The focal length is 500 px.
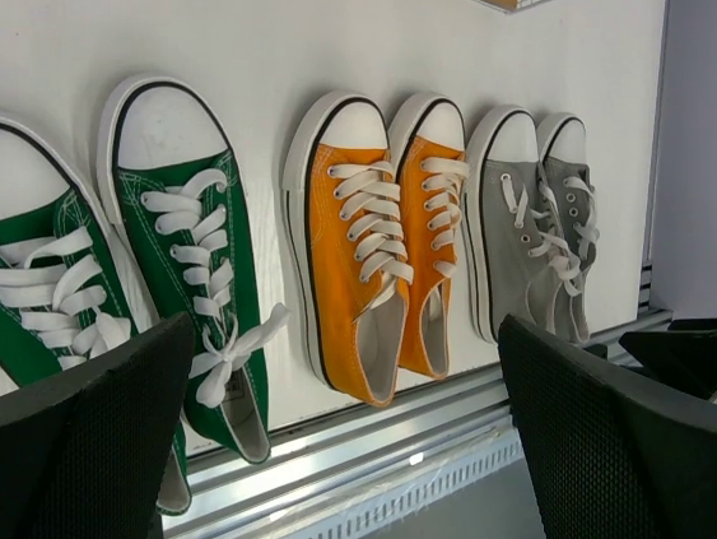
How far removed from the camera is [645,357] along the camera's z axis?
400mm

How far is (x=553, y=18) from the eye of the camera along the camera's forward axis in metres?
0.559

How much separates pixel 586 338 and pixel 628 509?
50.8 cm

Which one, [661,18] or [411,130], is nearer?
[411,130]

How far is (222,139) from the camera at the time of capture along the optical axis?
33.2 cm

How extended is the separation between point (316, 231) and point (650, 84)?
0.592 meters

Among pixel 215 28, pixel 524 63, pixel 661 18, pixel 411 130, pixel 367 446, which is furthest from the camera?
pixel 661 18

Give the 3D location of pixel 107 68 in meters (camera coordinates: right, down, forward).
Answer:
(-0.161, -0.129, 0.316)

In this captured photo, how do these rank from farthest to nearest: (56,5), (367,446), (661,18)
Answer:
(661,18)
(367,446)
(56,5)

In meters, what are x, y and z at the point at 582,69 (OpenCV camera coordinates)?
(0.273, -0.243, 0.602)

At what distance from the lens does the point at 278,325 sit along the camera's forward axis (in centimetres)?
31.5

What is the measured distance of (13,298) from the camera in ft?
0.855

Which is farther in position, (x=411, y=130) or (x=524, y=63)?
(x=524, y=63)

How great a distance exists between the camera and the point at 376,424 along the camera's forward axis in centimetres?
49.3

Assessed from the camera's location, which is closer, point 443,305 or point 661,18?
point 443,305

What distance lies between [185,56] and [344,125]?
0.121 m

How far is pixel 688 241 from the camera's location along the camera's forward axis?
79.8 cm

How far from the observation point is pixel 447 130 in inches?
17.17

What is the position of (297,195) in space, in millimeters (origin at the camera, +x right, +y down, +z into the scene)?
(-47, -57, 384)

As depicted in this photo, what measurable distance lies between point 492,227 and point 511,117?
10.9 cm

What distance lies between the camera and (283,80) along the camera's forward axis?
386 millimetres

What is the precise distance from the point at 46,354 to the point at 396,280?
0.754 ft

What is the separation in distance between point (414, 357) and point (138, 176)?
255 mm
